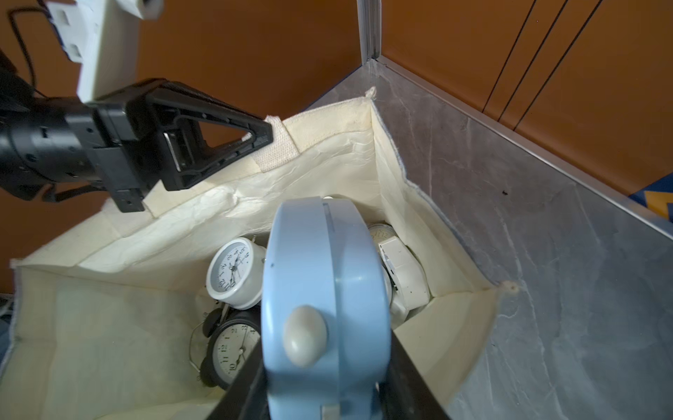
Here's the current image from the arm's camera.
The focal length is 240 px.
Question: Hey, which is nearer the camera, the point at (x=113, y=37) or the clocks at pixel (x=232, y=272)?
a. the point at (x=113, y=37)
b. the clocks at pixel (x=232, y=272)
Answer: a

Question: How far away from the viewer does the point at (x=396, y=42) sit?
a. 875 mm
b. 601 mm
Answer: b

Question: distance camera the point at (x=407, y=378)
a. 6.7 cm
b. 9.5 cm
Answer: a

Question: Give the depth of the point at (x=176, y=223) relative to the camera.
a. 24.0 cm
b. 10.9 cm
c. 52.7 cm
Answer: a

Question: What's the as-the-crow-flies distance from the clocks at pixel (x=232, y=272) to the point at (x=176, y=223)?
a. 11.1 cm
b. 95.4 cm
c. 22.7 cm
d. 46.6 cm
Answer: a

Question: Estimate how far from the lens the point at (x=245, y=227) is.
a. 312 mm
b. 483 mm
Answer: a

